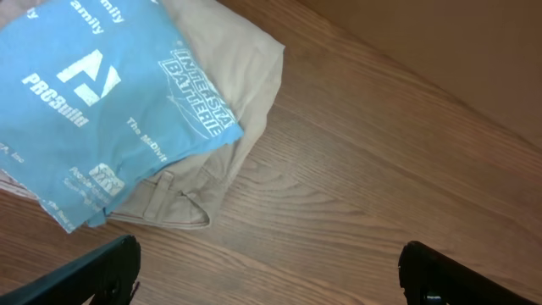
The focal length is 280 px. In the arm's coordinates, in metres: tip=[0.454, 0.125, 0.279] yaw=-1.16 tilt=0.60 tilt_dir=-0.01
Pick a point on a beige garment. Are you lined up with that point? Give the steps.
Beige garment: pixel (175, 199)
Going straight down, the gripper lands at: (215, 198)
Error right in the image ≈ -0.043 m
Error up in the image ≈ 0.000 m
Image right, in the arm's axes = (cos(yaw), sin(yaw)) = (cos(-1.16), sin(-1.16)) = (0.399, -0.917)
Image up, in the arm's axes = (-sin(yaw), cos(yaw)) = (0.917, 0.399)
Move = error right × image right + error up × image up = -0.043 × (0.399, -0.917) + 0.000 × (0.917, 0.399) = (-0.017, 0.039) m
New position = tip + move = (0.454, 0.125) + (-0.017, 0.039) = (0.437, 0.164) m
Length of the move = √((-0.017)² + 0.039²) = 0.043 m
Lined up (within 0.02 m)? 0.043 ≥ 0.02, so no
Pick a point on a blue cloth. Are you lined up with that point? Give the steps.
Blue cloth: pixel (113, 107)
Going straight down, the gripper lands at: (215, 198)
Error right in the image ≈ -0.101 m
Error up in the image ≈ 0.090 m
Image right, in the arm's axes = (cos(yaw), sin(yaw)) = (cos(-1.16), sin(-1.16)) = (0.399, -0.917)
Image up, in the arm's axes = (-sin(yaw), cos(yaw)) = (0.917, 0.399)
Move = error right × image right + error up × image up = -0.101 × (0.399, -0.917) + 0.090 × (0.917, 0.399) = (0.042, 0.129) m
New position = tip + move = (0.454, 0.125) + (0.042, 0.129) = (0.496, 0.254) m
Length of the move = √(0.042² + 0.129²) = 0.136 m
Lined up (within 0.02 m)? 0.136 ≥ 0.02, so no
